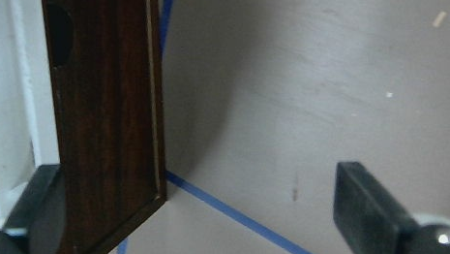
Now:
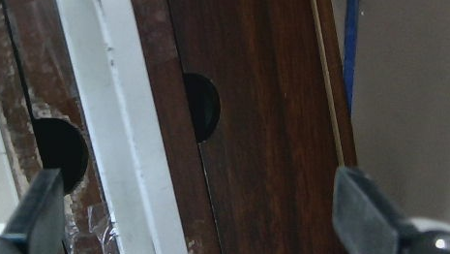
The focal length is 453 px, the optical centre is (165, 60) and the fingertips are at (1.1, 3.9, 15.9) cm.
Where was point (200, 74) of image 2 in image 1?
[61, 6]
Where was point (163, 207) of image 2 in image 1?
[44, 110]
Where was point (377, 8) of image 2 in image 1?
out of view
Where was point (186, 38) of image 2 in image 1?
out of view
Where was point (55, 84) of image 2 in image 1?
out of view
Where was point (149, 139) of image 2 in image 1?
[38, 51]
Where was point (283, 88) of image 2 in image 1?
[119, 30]
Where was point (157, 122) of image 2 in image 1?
[45, 37]
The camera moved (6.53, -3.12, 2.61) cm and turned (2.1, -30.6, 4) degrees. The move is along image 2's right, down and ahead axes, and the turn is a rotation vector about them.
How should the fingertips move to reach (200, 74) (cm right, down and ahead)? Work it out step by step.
Same point in image 1: (61, 6)
Lens distortion: small
With the camera's turn undone = (61, 6) rotated by (-2.1, 30.6, -4) degrees = (306, 21)
Parallax in x = 306 − 200 = 106 px
Pixels from centre = 306 − 165 = 141 px
Depth = (focal length × move right − pixels from centre × move ahead) / parallax = (453 × 6.53 − 141 × 2.61) / 106 = (2958.09 − 368.01) / 106 = 2590.08 / 106 = 24.4 cm
Right of the camera = (x − centre x) × depth / focal length = (200 − 165) × 24.4 / 453 = 1.9 cm
Down from the camera = (y − centre y) × depth / focal length = (74 − 60) × 24.4 / 453 = 0.8 cm
From the fingertips = (right, down, depth) − fingertips = (1.9, 0.8, 24.4) − (1.1, 3.9, 15.9) = (0.8, -3.1, 8.5) cm
Between the fingers? no
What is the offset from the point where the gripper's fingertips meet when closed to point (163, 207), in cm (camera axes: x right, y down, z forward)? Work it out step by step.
Same point in image 1: (44, 110)
Lens distortion: small
With the camera's turn undone = (44, 110) rotated by (-2.1, 30.6, -4) degrees = (296, 127)
Parallax in x = 296 − 163 = 133 px
Pixels from centre = 296 − 165 = 131 px
Depth = (focal length × move right − pixels from centre × move ahead) / parallax = (453 × 6.53 − 131 × 2.61) / 133 = (2958.09 − 341.91) / 133 = 2616.18 / 133 = 19.7 cm
Right of the camera = (x − centre x) × depth / focal length = (163 − 165) × 19.7 / 453 = -0.1 cm
Down from the camera = (y − centre y) × depth / focal length = (207 − 60) × 19.7 / 453 = 6.4 cm
From the fingertips = (right, down, depth) − fingertips = (-0.1, 6.4, 19.7) − (1.1, 3.9, 15.9) = (-1.2, 2.5, 3.8) cm
Between the fingers? no
